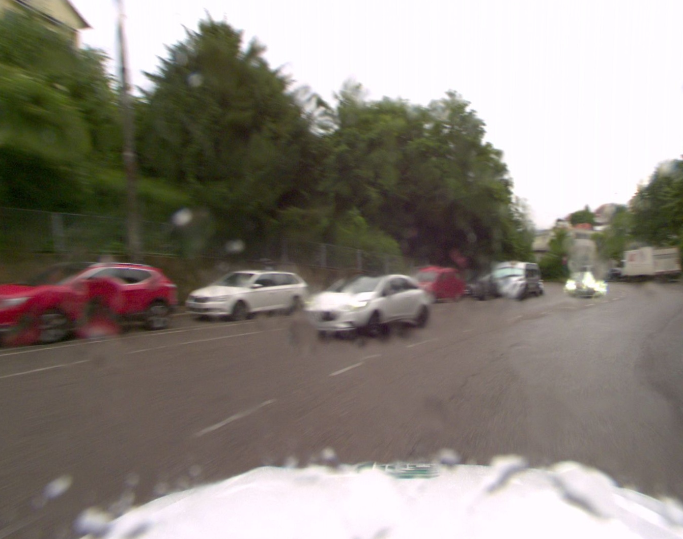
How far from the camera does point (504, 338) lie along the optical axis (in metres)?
10.7

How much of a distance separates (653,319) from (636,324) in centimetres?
155

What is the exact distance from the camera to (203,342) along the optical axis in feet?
33.2

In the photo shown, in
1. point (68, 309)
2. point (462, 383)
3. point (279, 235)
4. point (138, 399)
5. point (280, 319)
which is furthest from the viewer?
point (279, 235)

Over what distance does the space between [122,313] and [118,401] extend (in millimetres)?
6218

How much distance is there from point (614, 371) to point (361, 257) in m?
20.3

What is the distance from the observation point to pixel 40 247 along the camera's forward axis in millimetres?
14983

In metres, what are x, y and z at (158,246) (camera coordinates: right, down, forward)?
(-6.69, -0.83, 19.09)

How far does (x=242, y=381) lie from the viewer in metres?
6.84

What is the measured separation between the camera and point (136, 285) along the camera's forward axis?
1203cm

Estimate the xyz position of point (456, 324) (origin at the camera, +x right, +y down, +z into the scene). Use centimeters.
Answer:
(321, 149, 1334)

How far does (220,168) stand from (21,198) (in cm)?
618

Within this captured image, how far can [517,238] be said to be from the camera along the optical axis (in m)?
40.0

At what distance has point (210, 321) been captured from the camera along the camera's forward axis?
14527 millimetres

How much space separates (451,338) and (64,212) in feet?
43.9

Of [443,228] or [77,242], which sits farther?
[443,228]

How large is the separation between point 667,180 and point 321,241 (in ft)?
200

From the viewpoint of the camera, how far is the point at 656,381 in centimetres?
660

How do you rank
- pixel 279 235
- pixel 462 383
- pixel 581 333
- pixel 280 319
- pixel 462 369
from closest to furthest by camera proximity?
pixel 462 383, pixel 462 369, pixel 581 333, pixel 280 319, pixel 279 235

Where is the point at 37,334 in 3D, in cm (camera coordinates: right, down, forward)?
(-573, 124, 1006)

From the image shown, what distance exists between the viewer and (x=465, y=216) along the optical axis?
3330 cm

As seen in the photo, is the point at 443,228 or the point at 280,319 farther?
the point at 443,228

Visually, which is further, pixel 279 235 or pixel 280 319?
pixel 279 235
